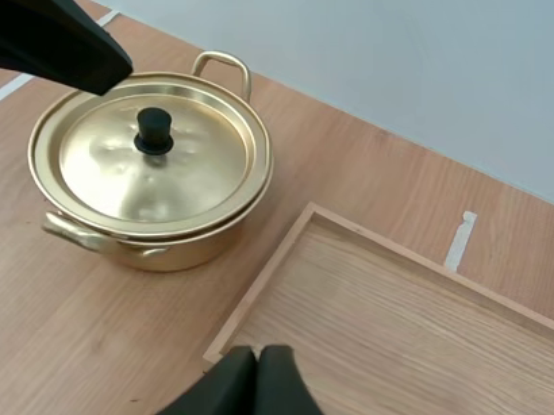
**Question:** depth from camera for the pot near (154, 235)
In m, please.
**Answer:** That's 0.342 m.

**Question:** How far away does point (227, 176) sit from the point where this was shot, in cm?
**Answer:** The depth is 38.6 cm.

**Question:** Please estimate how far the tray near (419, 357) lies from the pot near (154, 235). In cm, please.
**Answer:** It's about 20.7 cm.

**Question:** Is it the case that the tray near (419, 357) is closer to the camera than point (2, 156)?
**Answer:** yes

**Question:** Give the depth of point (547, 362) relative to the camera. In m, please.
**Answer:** It's about 0.377 m away.

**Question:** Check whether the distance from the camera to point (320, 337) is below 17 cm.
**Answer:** no

